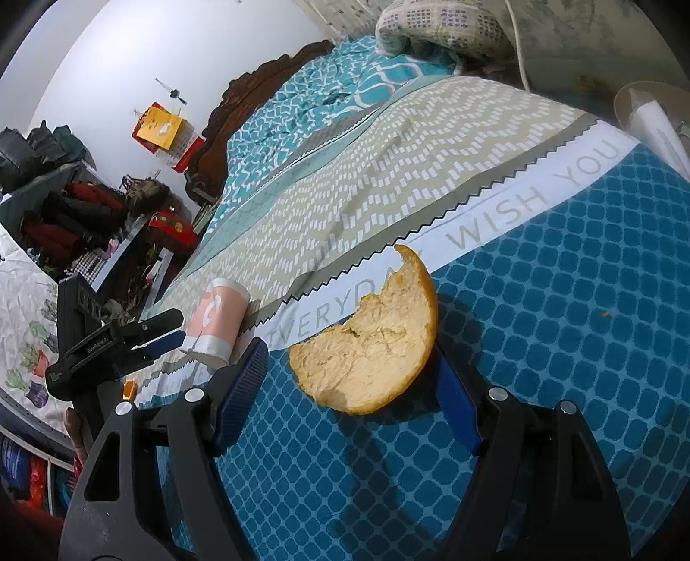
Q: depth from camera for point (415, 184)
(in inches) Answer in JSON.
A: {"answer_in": 8.2}
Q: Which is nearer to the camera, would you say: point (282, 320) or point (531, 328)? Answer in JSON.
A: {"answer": "point (531, 328)"}
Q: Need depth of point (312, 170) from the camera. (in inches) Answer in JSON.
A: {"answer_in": 17.7}
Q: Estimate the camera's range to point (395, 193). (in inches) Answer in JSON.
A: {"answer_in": 8.7}
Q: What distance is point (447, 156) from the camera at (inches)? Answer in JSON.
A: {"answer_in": 7.9}
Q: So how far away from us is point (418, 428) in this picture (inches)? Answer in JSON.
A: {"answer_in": 4.0}
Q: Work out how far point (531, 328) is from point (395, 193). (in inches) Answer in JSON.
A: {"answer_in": 6.4}
